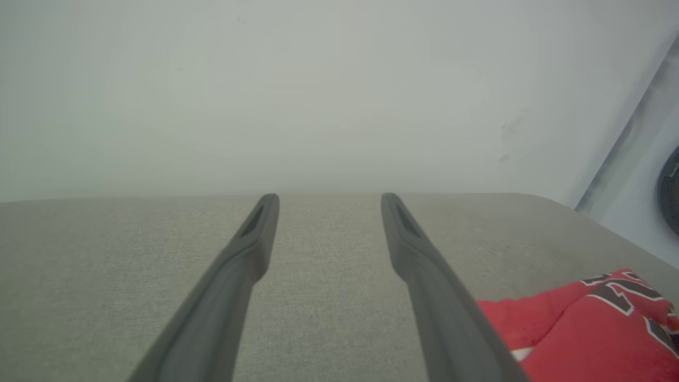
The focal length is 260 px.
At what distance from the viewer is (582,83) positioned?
0.732 m

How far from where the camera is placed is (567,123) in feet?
2.585

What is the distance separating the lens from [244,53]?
48.1 cm

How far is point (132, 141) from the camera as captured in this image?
1.626 ft

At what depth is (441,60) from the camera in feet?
1.936

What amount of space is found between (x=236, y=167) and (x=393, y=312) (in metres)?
0.457

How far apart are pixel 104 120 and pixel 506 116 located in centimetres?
93.0

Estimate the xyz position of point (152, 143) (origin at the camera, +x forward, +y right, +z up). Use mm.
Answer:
(506, -370, 72)

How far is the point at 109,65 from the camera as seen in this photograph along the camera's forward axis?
1.421 feet

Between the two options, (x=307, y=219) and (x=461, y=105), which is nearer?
(x=307, y=219)

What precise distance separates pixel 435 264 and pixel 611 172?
124.7 cm

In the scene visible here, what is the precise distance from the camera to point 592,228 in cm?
45.6

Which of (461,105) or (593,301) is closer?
(593,301)

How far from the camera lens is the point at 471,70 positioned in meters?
0.620

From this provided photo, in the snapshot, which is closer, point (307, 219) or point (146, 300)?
point (146, 300)

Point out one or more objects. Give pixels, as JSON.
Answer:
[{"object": "garment", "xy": [583, 328]}]

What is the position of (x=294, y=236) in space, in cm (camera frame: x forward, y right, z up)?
(31.5, -5.5, -6.8)

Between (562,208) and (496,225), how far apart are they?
23.8cm
